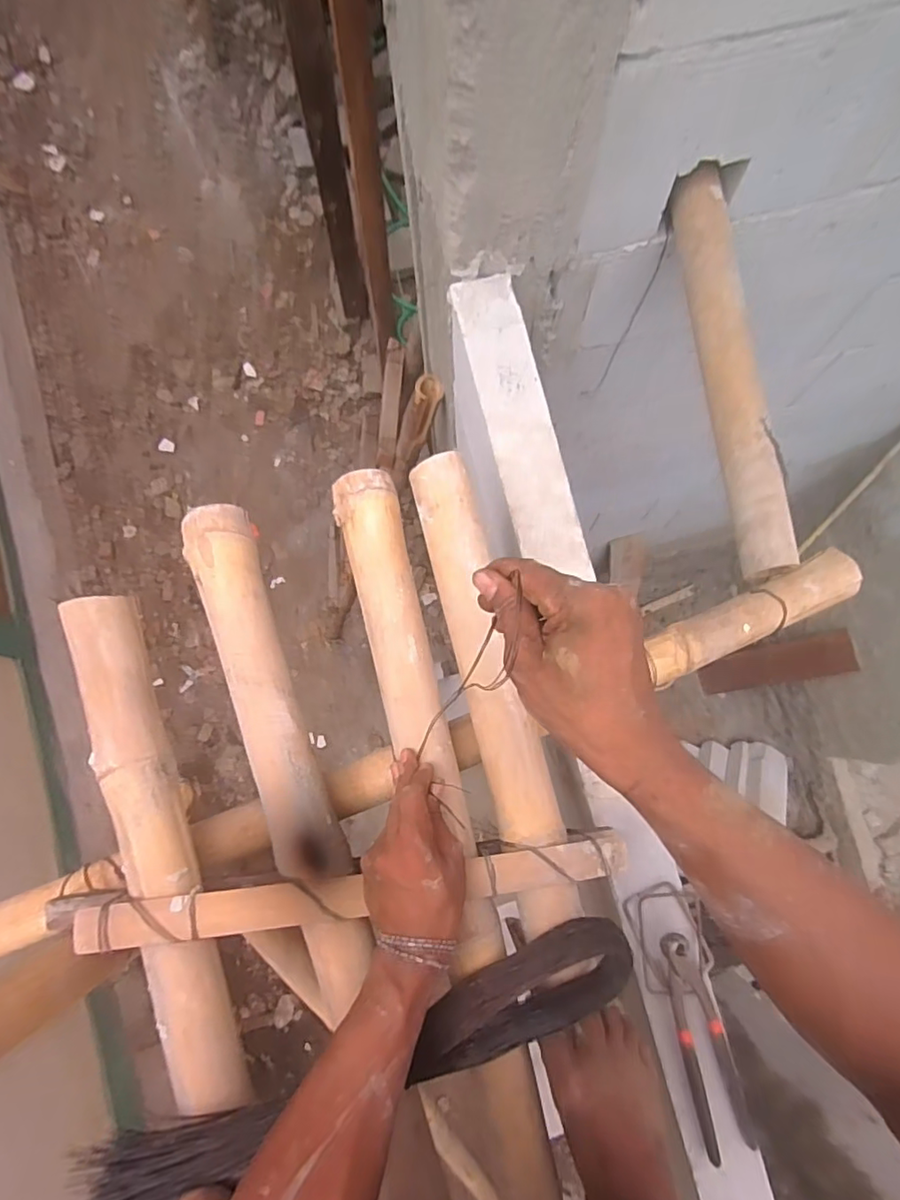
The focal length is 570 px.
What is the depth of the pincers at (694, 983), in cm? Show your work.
Endpoints: (682, 935), (742, 1138)
Physical span ≈ 21.7 cm
Span in pixels = √((742 − 682)² + (1138 − 935)²) = 212 px
Distance = focal length × physical span / span in pixels = 570 × 21.7 / 212 = 58.3 cm
